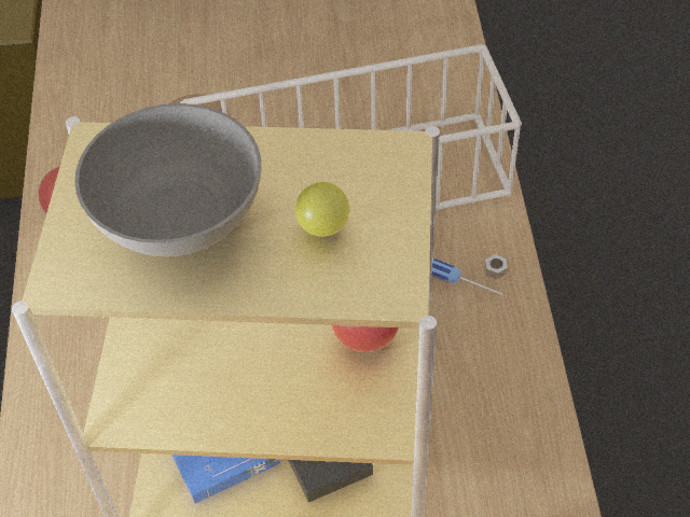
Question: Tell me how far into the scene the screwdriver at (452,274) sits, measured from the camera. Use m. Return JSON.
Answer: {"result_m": 1.43}

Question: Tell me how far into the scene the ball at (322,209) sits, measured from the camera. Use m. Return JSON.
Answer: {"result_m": 0.88}

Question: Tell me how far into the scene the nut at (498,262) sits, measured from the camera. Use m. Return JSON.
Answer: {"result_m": 1.46}

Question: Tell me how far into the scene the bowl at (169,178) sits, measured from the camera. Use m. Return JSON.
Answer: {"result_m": 0.95}

